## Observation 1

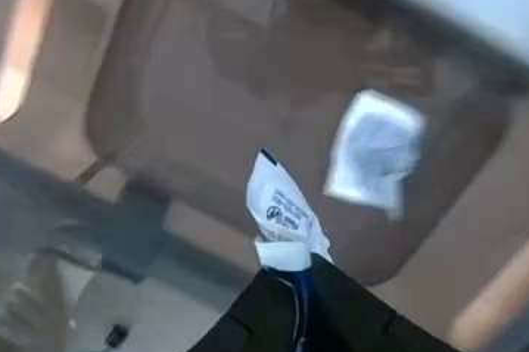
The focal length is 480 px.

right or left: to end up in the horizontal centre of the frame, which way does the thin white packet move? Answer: left
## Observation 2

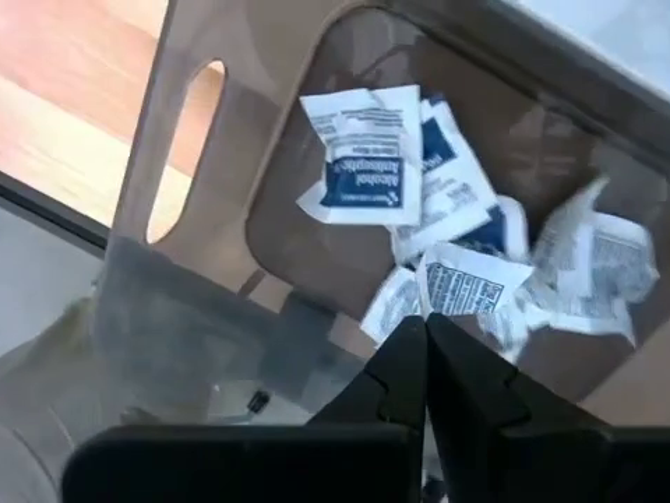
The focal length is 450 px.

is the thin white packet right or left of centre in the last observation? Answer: right
